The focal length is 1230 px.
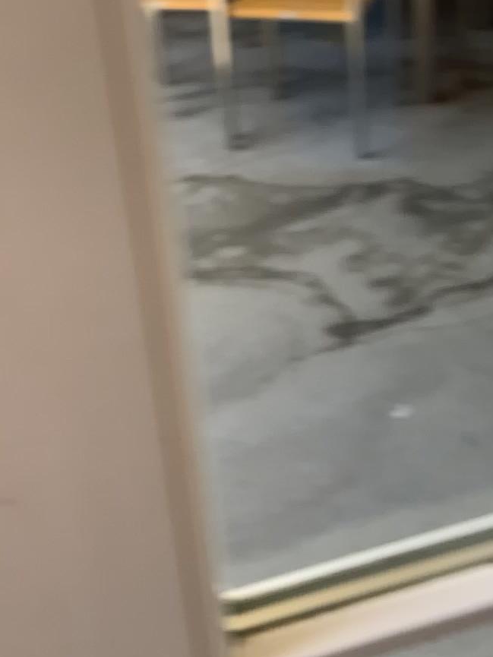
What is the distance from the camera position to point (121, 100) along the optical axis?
1.81ft

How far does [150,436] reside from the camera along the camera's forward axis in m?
0.65

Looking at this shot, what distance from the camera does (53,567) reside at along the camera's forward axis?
69 cm

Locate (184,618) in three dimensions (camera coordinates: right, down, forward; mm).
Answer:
(-34, 162, 724)

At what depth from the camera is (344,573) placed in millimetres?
807

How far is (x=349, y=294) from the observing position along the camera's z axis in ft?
9.95

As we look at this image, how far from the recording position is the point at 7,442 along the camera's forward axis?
64 centimetres

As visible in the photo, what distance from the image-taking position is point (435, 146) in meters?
3.68

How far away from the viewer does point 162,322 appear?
0.63 metres

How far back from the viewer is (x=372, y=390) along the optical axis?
2658 mm

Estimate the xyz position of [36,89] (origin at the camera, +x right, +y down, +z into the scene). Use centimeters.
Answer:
(-9, -11, 55)
